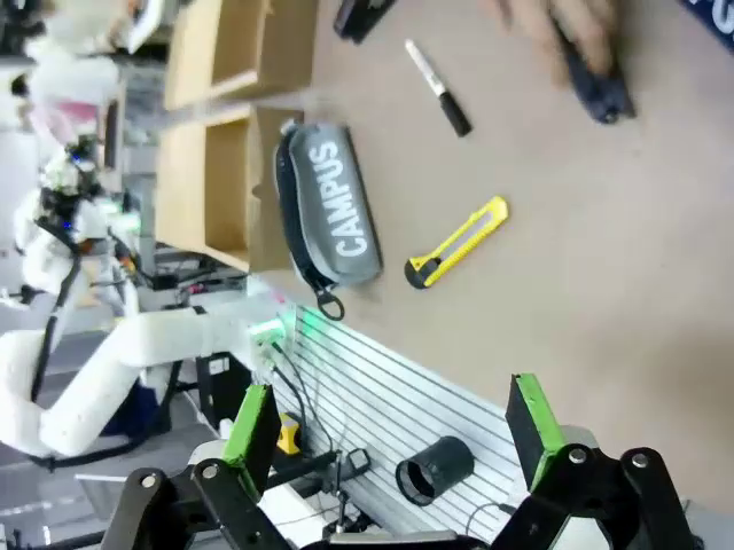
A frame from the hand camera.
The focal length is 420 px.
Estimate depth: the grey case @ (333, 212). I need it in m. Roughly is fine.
Roughly 0.50m from the viewpoint.
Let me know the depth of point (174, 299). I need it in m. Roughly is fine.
About 2.67m from the camera.
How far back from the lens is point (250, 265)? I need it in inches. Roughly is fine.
The camera is 23in from point (250, 265).
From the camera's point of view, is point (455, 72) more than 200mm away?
Yes
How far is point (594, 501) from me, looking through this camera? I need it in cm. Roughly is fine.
It's about 8cm away.
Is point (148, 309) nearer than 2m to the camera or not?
No
